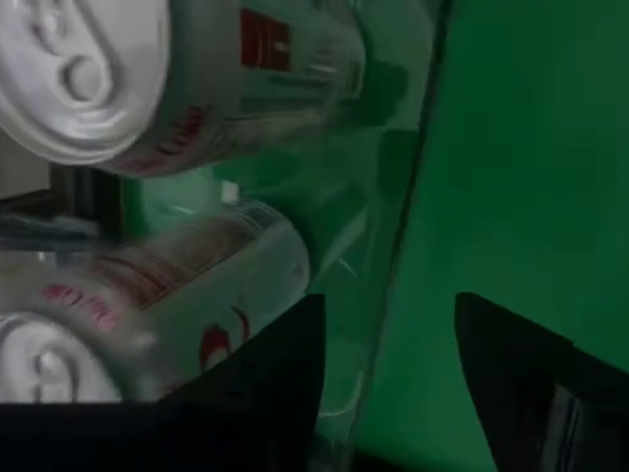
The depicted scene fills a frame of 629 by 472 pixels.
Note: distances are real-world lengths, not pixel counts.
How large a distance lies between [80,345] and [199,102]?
0.222 feet

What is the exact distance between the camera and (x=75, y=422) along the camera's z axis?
0.036m

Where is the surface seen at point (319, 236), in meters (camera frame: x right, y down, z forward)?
(0.003, 0.000, 0.222)

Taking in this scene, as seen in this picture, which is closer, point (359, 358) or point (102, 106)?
point (102, 106)

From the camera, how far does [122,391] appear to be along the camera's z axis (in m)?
0.111

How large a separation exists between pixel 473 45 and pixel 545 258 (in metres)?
0.100

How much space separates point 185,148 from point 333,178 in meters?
0.112

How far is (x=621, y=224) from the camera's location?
0.171 metres

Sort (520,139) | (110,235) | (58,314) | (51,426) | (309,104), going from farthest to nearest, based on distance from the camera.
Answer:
(110,235) > (520,139) > (309,104) > (58,314) > (51,426)

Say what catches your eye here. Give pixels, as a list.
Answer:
- clear bin (404, 197)

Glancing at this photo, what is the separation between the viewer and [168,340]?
0.122 m

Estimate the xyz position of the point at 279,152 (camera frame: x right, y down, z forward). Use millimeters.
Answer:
(-17, -42, 215)

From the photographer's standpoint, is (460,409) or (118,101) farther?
(460,409)

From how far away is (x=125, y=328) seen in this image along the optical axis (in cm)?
11.6

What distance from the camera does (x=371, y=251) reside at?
215mm

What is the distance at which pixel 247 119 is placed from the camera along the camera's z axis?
121 millimetres

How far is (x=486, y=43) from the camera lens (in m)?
0.173

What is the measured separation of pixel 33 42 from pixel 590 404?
0.126 metres
